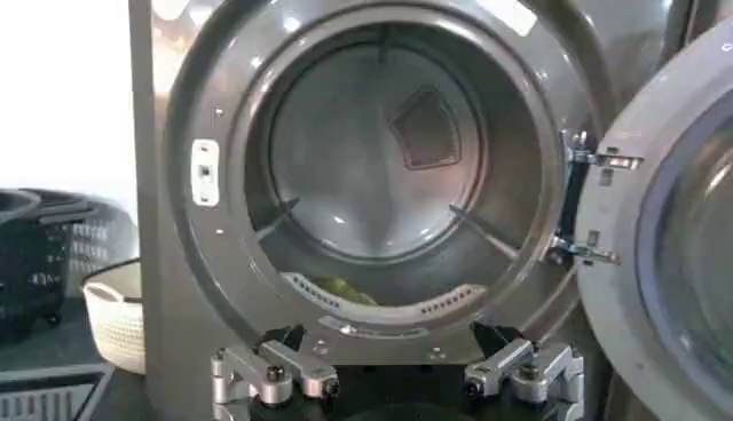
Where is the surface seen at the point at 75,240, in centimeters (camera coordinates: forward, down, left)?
(8.7, 0.6, 6.8)

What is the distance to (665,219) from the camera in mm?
32

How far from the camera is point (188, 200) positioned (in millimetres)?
37

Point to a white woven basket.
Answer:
(115, 309)

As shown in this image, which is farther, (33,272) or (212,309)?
(33,272)

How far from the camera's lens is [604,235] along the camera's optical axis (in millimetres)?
33

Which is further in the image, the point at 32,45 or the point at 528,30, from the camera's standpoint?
the point at 32,45

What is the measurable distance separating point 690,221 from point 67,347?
0.334ft

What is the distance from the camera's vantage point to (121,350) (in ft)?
0.214

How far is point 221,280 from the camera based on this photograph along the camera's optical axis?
38mm

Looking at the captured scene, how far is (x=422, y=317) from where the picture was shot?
0.135ft

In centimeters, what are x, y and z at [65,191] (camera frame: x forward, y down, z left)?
(8.6, -0.6, 7.0)

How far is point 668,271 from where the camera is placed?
0.105 ft

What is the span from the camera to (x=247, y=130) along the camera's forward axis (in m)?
0.036
